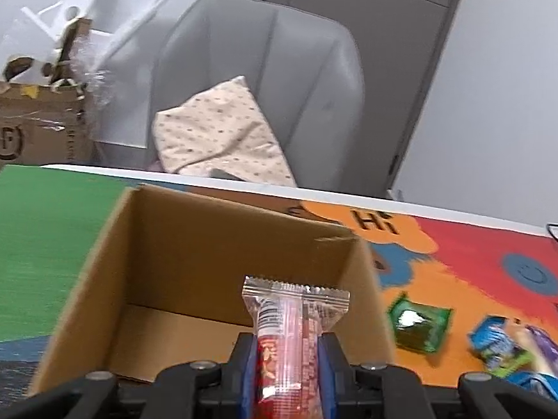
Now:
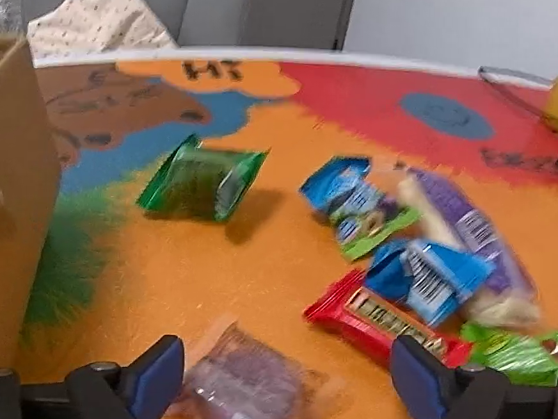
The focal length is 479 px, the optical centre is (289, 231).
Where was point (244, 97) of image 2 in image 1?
[404, 251]
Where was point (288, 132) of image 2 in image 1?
[440, 286]
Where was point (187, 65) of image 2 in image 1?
[355, 213]
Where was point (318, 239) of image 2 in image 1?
[475, 366]
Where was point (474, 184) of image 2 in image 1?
[555, 332]
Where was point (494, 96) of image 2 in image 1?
out of view
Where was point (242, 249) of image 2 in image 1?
[437, 370]
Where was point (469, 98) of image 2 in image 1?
[546, 258]
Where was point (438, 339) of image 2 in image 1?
out of view
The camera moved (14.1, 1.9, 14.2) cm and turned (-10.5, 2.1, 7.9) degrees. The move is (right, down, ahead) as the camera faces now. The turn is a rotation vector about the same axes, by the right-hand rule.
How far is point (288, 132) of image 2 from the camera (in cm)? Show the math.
Same point in image 1: (440, 286)
Lens distortion: too large to triangulate
Depth by eye ≈ 34.3 cm
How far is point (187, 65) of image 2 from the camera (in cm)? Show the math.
Same point in image 1: (355, 213)
Lens distortion: too large to triangulate
Depth by eye ≈ 41.6 cm
